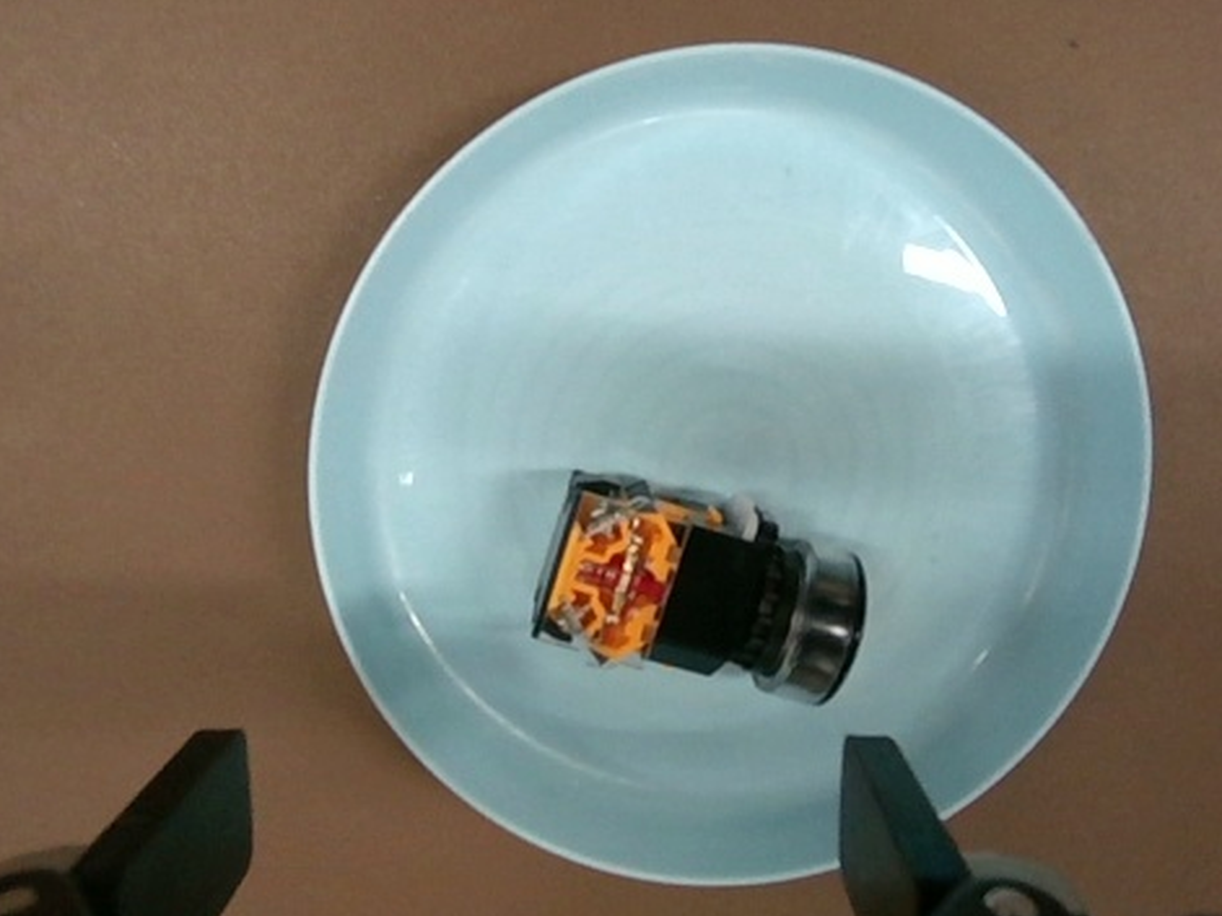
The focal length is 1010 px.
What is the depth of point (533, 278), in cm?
22.5
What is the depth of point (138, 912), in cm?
11.6
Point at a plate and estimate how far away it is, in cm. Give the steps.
Pixel: (769, 273)
Edges: (341, 638), (1115, 284)
Size in the image = √((1115 - 341)² + (638 - 284)²) = 851 px
Actual size ≈ 18.5 cm
Distance from the camera = focal length × actual size / size in the image = 1010 × 18.5 / 851 = 22.0 cm
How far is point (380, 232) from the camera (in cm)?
22.4
